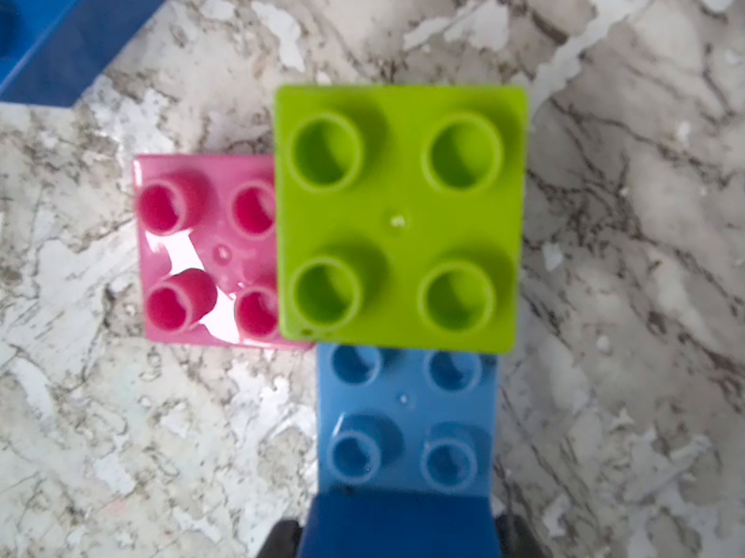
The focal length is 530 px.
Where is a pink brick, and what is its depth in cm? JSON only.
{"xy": [203, 196], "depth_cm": 8.9}
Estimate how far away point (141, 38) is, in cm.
10.6
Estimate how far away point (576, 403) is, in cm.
10.8
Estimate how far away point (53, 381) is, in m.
0.12
